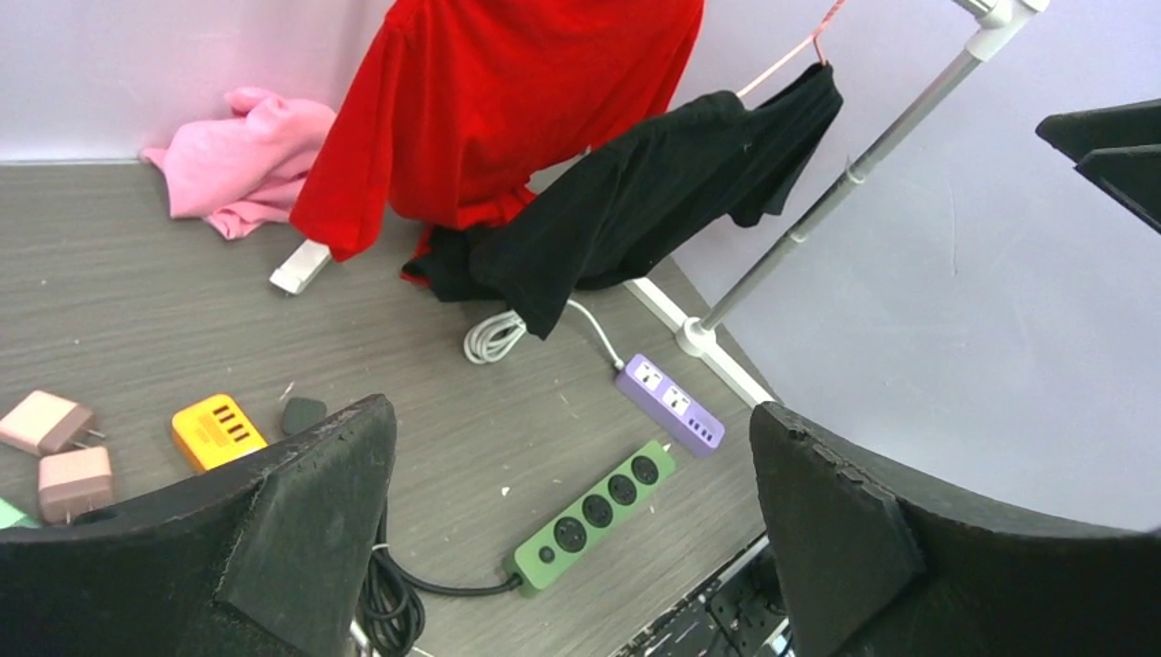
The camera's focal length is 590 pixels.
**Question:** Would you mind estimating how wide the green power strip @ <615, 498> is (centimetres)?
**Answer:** 4 cm

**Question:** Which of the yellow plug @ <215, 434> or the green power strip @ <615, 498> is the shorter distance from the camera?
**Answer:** the yellow plug

